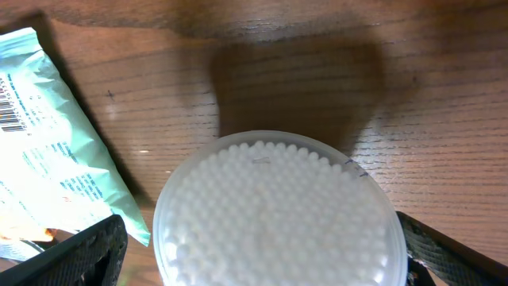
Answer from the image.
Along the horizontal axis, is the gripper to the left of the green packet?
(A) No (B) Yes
A
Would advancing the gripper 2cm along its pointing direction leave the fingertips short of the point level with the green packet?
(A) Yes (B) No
A
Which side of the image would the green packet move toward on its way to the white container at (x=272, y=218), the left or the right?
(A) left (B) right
B
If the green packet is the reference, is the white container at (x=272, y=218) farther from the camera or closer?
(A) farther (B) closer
B
